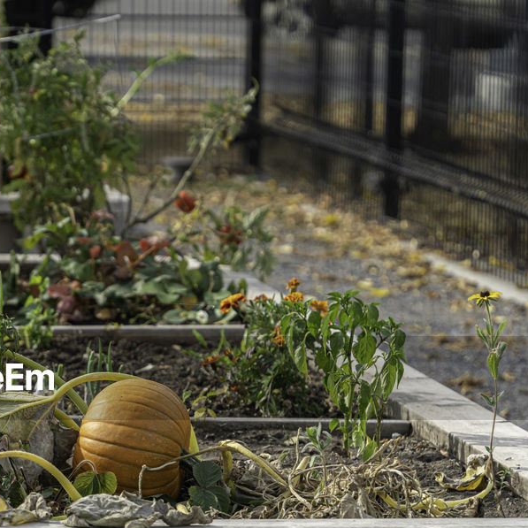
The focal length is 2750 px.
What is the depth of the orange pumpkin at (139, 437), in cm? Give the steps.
Edge pixels: (148, 379), (120, 490)
True size ≈ 21.0 cm
Size in the image = √((148 − 120)² + (490 − 379)²) = 114 px
Depth = focal length × true size / size in the image = 2750 × 21.0 / 114 = 506.6 cm
